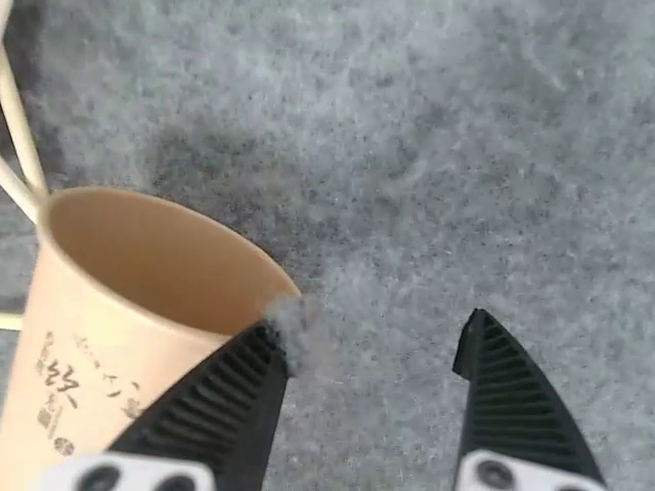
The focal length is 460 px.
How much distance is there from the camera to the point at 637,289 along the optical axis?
16.9 cm

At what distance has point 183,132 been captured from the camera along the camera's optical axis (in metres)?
0.16

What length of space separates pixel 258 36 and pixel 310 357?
10.5cm

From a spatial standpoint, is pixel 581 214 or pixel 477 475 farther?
pixel 581 214

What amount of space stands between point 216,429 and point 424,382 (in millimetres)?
103

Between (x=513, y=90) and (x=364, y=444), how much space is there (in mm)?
138

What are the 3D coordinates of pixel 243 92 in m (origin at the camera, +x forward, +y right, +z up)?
(0.156, -0.032, 0.052)

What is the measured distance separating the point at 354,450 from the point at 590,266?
11.1 cm

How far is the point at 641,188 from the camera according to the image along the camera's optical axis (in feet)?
0.53

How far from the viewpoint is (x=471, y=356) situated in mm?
109

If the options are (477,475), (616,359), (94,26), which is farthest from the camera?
(616,359)

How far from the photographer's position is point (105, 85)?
0.15 m

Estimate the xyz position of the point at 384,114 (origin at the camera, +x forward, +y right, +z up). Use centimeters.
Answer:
(15.8, 1.6, 4.5)

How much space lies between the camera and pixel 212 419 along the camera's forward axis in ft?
0.30

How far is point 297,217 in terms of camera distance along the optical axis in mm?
164

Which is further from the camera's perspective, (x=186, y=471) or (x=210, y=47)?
(x=210, y=47)

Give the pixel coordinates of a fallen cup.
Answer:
(134, 297)

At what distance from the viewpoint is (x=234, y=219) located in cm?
16.4
